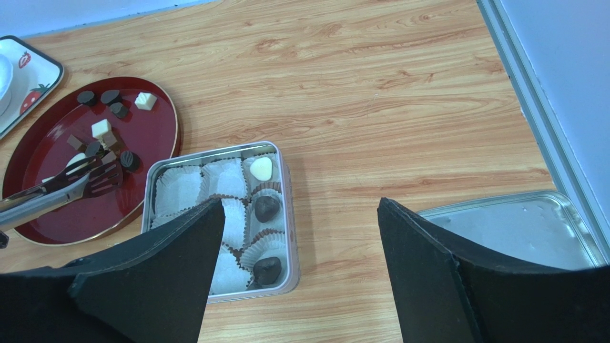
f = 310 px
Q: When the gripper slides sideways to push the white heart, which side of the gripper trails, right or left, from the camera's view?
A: right
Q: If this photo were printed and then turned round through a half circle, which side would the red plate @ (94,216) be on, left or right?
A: right
